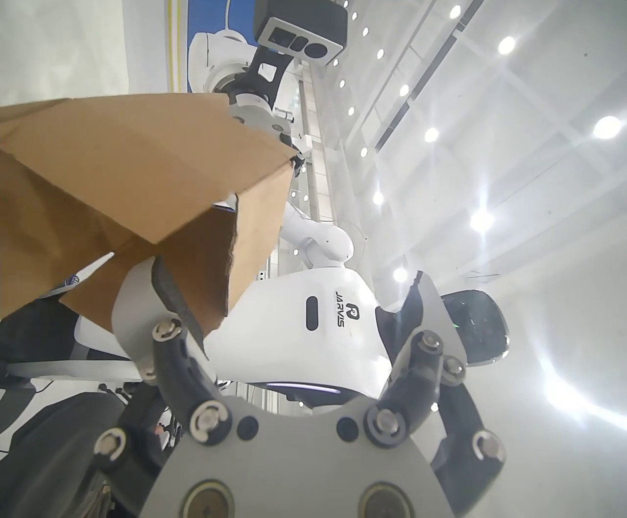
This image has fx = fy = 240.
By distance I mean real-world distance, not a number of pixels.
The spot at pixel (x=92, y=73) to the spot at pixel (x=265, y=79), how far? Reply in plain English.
A straight line from the spot at pixel (x=92, y=73) to the spot at pixel (x=265, y=79) would be 37 cm long.
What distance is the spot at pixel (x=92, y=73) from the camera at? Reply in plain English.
The distance between the lens and the spot at pixel (x=92, y=73) is 36 cm.
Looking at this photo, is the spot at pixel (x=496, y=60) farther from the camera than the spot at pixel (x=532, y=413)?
Yes
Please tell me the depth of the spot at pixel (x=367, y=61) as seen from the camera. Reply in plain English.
The camera is separated from the spot at pixel (x=367, y=61) by 549 cm.
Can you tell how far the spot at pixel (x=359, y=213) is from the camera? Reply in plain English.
In camera coordinates, the spot at pixel (x=359, y=213) has a depth of 592 cm.
